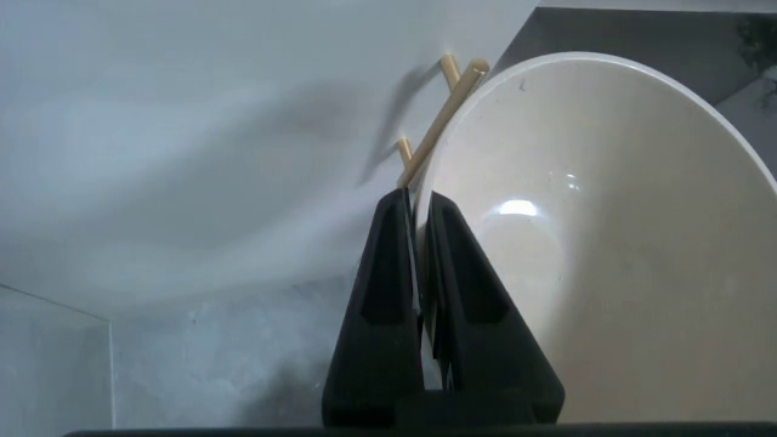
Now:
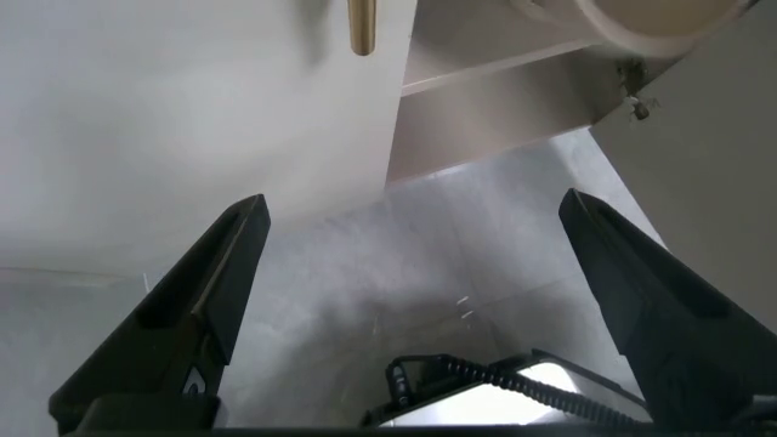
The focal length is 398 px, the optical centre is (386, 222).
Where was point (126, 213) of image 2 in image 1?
[176, 264]
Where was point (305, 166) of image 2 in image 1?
[313, 243]
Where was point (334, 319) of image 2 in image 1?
[290, 379]
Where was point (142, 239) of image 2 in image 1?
[159, 288]
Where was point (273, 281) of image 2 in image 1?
[238, 339]
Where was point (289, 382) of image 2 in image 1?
out of view
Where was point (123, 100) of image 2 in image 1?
[255, 196]
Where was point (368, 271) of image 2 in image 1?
[325, 336]
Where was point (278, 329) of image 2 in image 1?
[236, 385]
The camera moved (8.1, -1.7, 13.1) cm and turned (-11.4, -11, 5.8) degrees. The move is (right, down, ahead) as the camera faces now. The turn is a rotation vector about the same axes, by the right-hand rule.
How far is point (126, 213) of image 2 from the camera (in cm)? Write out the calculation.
In image 1: (176, 264)
Lens distortion: small
Corrected for the turn = (176, 264) rotated by (11.4, 11, -5.8) degrees = (268, 200)
Shift in x = 268 - 126 = 142 px
Pixels from centre = 268 - 386 = -118 px
Depth = (focal length * move right - pixels from centre * move ahead) / shift = (398 * 8.1 - (-118) * 13.1) / 142 = (3223.8 - (-1545.8)) / 142 = 4769.6 / 142 = 33.6 cm
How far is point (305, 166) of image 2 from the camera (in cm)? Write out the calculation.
In image 1: (313, 243)
Lens distortion: small
Corrected for the turn = (313, 243) rotated by (11.4, 11, -5.8) degrees = (389, 167)
Shift in x = 389 - 305 = 84 px
Pixels from centre = 389 - 386 = 3 px
Depth = (focal length * move right - pixels from centre * move ahead) / shift = (398 * 8.1 - 3 * 13.1) / 84 = (3223.8 - 39.3) / 84 = 3184.5 / 84 = 37.9 cm
